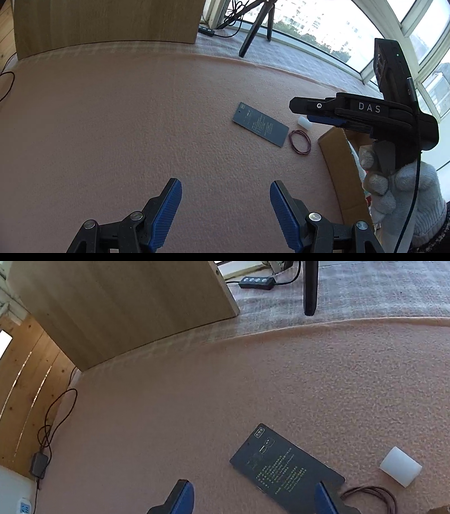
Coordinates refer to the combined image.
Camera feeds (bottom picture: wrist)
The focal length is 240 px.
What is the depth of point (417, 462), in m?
0.156
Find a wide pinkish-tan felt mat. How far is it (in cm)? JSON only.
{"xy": [329, 370], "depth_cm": 22.6}
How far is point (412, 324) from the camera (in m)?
0.202
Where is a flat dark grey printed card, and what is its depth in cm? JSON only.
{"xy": [285, 472], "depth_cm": 20.2}
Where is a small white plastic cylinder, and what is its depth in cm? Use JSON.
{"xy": [400, 465], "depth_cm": 15.3}
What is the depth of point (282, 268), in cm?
33.9
